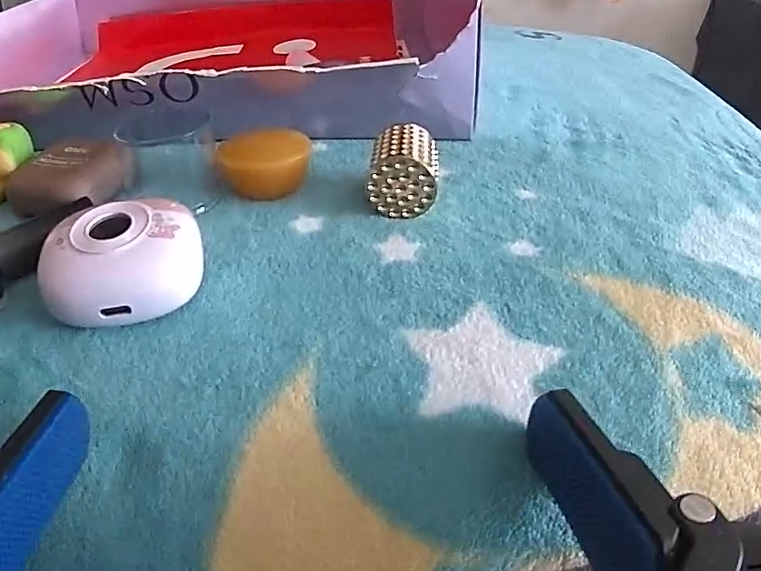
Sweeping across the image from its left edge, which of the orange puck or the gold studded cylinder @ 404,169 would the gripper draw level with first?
The orange puck.
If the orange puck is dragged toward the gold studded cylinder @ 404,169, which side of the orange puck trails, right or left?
Left.
